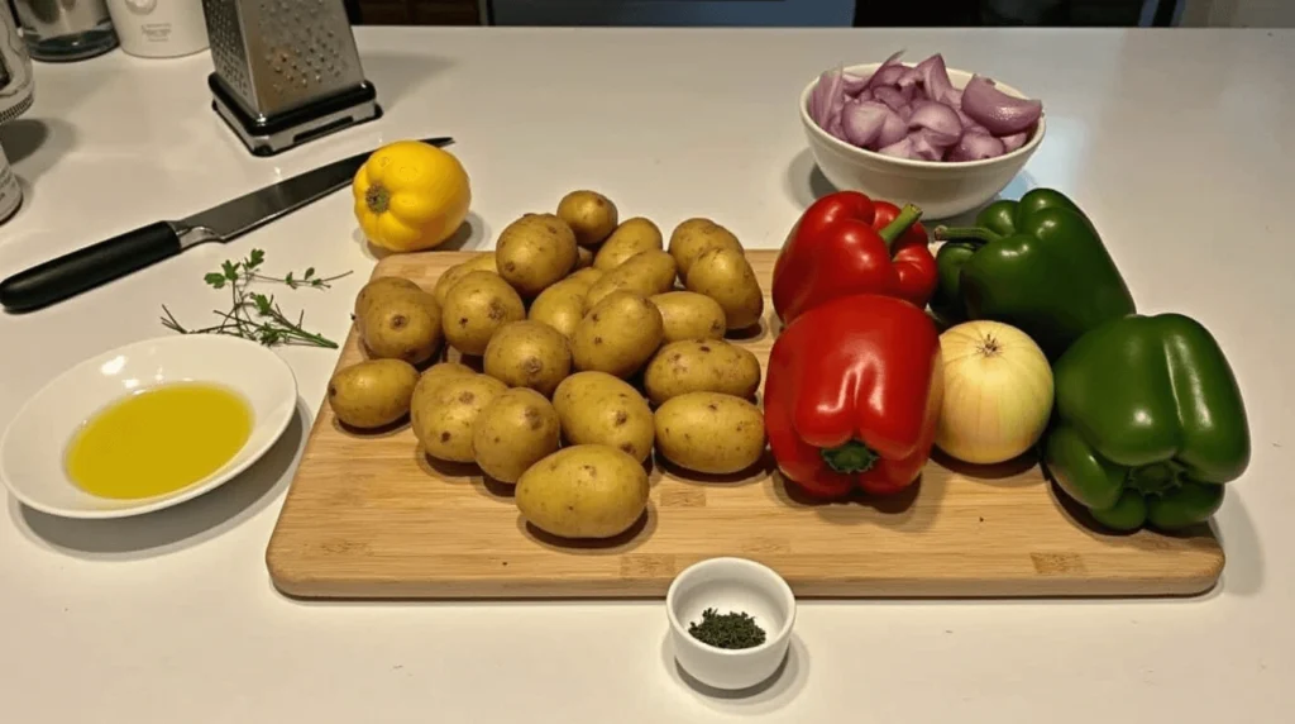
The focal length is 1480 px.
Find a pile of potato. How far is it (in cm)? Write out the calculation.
Location: (569, 362)
Opposite edges: (331, 381), (751, 353)
Size in pixels = √((751 − 331)² + (381 − 353)²) = 421 px
True size ≈ 21.2 cm
Depth = focal length × true size ÷ size in pixels = 1480 × 21.2 ÷ 421 = 74.5 cm
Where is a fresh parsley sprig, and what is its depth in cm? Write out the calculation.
Location: (258, 304)
Opposite edges: (163, 304), (348, 274)
Size in pixels = √((348 − 163)² + (304 − 274)²) = 187 px
True size ≈ 10.9 cm
Depth = focal length × true size ÷ size in pixels = 1480 × 10.9 ÷ 187 = 86.3 cm
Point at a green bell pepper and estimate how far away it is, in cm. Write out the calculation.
Location: (1147, 423)
Opposite edges: (1145, 317), (1152, 525)
Size in pixels = √((1152 − 1145)² + (525 − 317)²) = 208 px
True size ≈ 9.8 cm
Depth = focal length × true size ÷ size in pixels = 1480 × 9.8 ÷ 208 = 69.7 cm
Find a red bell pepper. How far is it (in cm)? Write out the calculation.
Location: (855, 395)
Opposite edges: (823, 496), (883, 296)
Size in pixels = √((883 − 823)² + (496 − 296)²) = 209 px
True size ≈ 9.9 cm
Depth = focal length × true size ÷ size in pixels = 1480 × 9.9 ÷ 209 = 70.1 cm
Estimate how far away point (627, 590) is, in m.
0.687
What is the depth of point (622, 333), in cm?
74.1
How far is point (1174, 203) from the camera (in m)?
0.968
